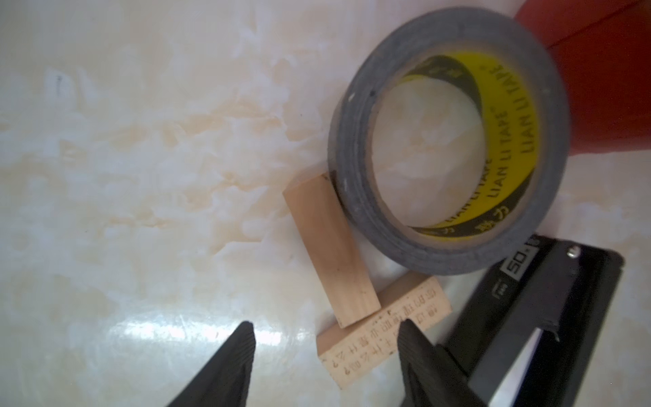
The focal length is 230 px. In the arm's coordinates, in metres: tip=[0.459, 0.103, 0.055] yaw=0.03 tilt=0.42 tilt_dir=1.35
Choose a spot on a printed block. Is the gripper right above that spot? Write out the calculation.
Printed block: at (383, 327)
Spot straight below the gripper: (316, 293)
Gap right in the image ≈ 0.035 m
Gap up in the image ≈ -0.013 m
Image right, in the arm's axes = (cos(yaw), sin(yaw)) = (cos(0.03), sin(0.03)) = (1.000, 0.030)
Image up, in the arm's axes = (-sin(yaw), cos(yaw)) = (-0.030, 1.000)
Move = gap right · image right + gap up · image up = 0.035 · (1.000, 0.030) + (-0.013) · (-0.030, 1.000) = (0.035, -0.012) m
New position = tip + move = (0.459, 0.103) + (0.035, -0.012) = (0.494, 0.091) m
Length of the move = √(0.035² + (-0.012)²) = 0.037 m
Lined up (within 0.02 m)? 0.037 ≥ 0.02, so no
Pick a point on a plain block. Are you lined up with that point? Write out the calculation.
Plain block: at (331, 250)
Spot straight below the gripper: (316, 293)
Gap right in the image ≈ 0.006 m
Gap up in the image ≈ 0.027 m
Image right, in the arm's axes = (cos(yaw), sin(yaw)) = (cos(0.03), sin(0.03)) = (1.000, 0.030)
Image up, in the arm's axes = (-sin(yaw), cos(yaw)) = (-0.030, 1.000)
Move = gap right · image right + gap up · image up = 0.006 · (1.000, 0.030) + 0.027 · (-0.030, 1.000) = (0.005, 0.027) m
New position = tip + move = (0.459, 0.103) + (0.005, 0.027) = (0.464, 0.130) m
Length of the move = √(0.005² + 0.027²) = 0.027 m
Lined up (within 0.02 m)? 0.027 ≥ 0.02, so no
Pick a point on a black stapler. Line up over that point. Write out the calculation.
Black stapler: at (545, 317)
Spot straight below the gripper: (316, 293)
Gap right in the image ≈ 0.120 m
Gap up in the image ≈ -0.007 m
Image right, in the arm's axes = (cos(yaw), sin(yaw)) = (cos(0.03), sin(0.03)) = (1.000, 0.030)
Image up, in the arm's axes = (-sin(yaw), cos(yaw)) = (-0.030, 1.000)
Move = gap right · image right + gap up · image up = 0.120 · (1.000, 0.030) + (-0.007) · (-0.030, 1.000) = (0.120, -0.003) m
New position = tip + move = (0.459, 0.103) + (0.120, -0.003) = (0.579, 0.100) m
Length of the move = √(0.120² + (-0.003)²) = 0.120 m
Lined up before moving (within 0.02 m)? 0.120 ≥ 0.02, so no
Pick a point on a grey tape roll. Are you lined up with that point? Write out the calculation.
Grey tape roll: at (441, 253)
Spot straight below the gripper: (316, 293)
Gap right in the image ≈ 0.054 m
Gap up in the image ≈ 0.029 m
Image right, in the arm's axes = (cos(yaw), sin(yaw)) = (cos(0.03), sin(0.03)) = (1.000, 0.030)
Image up, in the arm's axes = (-sin(yaw), cos(yaw)) = (-0.030, 1.000)
Move = gap right · image right + gap up · image up = 0.054 · (1.000, 0.030) + 0.029 · (-0.030, 1.000) = (0.053, 0.031) m
New position = tip + move = (0.459, 0.103) + (0.053, 0.031) = (0.512, 0.134) m
Length of the move = √(0.053² + 0.031²) = 0.061 m
Lined up (within 0.02 m)? 0.061 ≥ 0.02, so no
